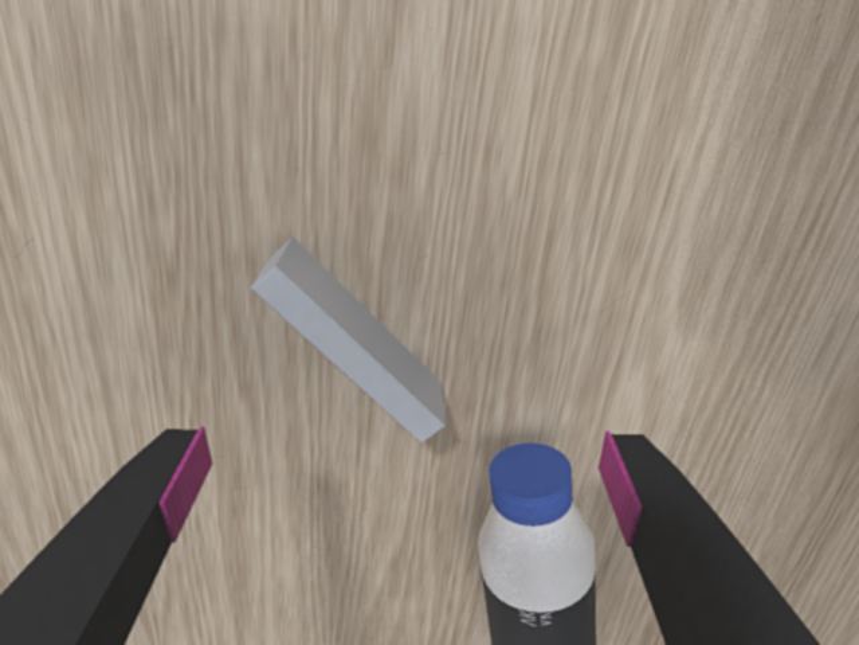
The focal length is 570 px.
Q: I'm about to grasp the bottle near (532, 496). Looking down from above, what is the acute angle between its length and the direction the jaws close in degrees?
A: 81
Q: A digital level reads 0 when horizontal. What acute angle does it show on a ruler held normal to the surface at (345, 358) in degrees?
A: 90
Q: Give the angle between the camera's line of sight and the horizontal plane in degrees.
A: 64
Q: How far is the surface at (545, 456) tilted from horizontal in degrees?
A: 90
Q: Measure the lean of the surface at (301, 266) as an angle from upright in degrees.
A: 0
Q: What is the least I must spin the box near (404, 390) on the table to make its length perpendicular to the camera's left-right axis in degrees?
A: 37
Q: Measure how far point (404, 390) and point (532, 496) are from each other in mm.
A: 59
